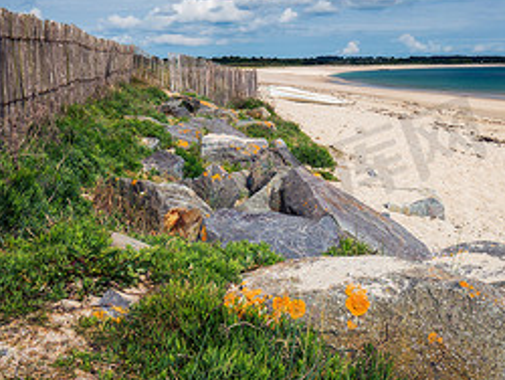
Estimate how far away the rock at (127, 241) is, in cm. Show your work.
Edges: (110, 234), (149, 248)
True size ~ 32.1 cm
Size in pixels = sqrt((149 - 110)**2 + (248 - 234)**2) = 41 px
Focal length ~ 560 px
Depth = focal length * true size / size in pixels = 560 * 32.1 / 41 = 438.4 cm
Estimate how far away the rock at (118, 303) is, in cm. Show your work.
Edges: (101, 296), (129, 310)
True size ~ 18.9 cm
Size in pixels = sqrt((129 - 101)**2 + (310 - 296)**2) = 31 px
Depth = focal length * true size / size in pixels = 560 * 18.9 / 31 = 341.4 cm
